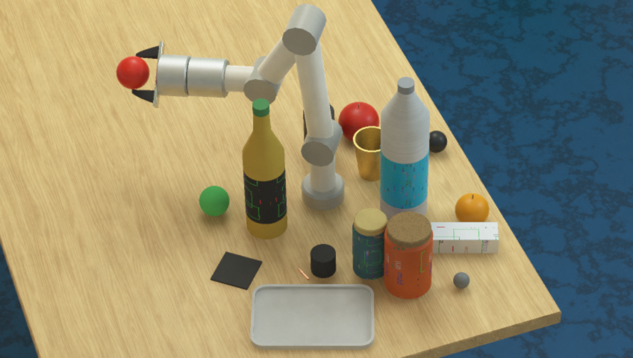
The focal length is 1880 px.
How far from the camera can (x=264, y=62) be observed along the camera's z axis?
131.95 inches

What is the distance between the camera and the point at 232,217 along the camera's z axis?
3499mm

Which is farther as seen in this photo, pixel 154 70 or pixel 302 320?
pixel 154 70

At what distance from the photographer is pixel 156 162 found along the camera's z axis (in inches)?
142.04

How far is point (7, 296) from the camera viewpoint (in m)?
4.530

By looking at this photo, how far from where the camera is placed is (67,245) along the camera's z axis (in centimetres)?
345.6

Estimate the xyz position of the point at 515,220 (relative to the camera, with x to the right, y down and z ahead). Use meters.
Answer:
(0.496, 0.103, 4.682)

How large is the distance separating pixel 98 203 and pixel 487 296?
75.6 cm

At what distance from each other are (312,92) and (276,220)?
26.0 centimetres

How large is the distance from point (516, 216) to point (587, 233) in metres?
0.181

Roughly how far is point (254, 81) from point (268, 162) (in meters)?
0.153

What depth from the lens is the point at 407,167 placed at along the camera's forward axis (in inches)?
132.93

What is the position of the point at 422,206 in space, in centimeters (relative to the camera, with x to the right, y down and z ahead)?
(19.5, 5.2, 346.8)

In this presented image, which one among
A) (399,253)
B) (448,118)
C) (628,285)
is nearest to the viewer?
(399,253)

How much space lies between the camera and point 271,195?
338.1cm

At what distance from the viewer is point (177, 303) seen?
131.76 inches

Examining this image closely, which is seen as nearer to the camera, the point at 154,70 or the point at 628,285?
the point at 154,70
